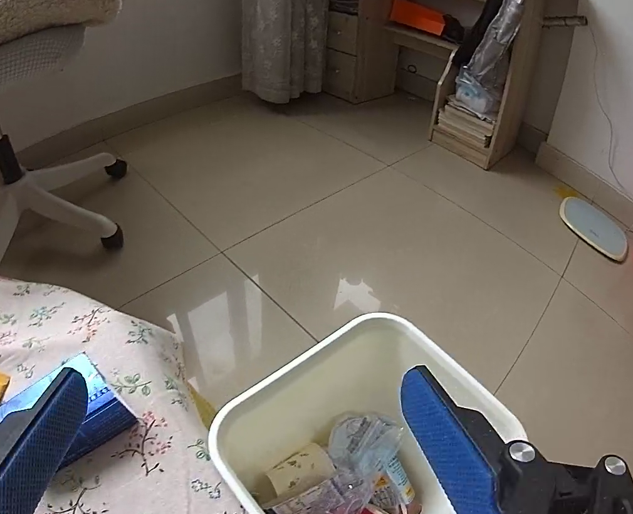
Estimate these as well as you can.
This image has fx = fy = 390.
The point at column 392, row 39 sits 140.6 centimetres from the camera.
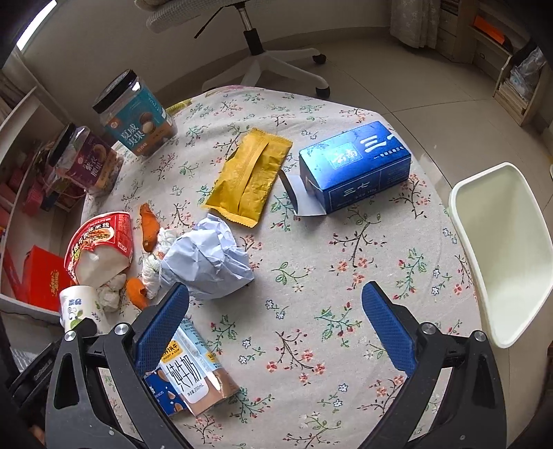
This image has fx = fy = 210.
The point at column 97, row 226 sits 22.6 centimetres from the camera.
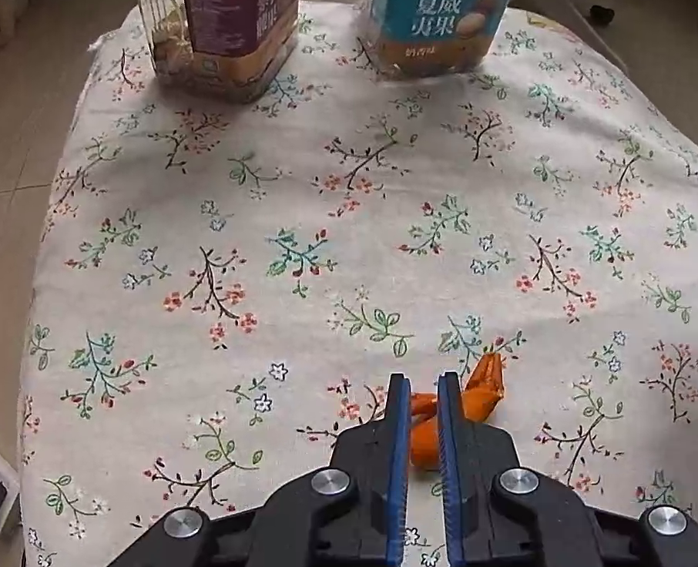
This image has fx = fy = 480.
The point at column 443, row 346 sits 24.8 centimetres from the camera.
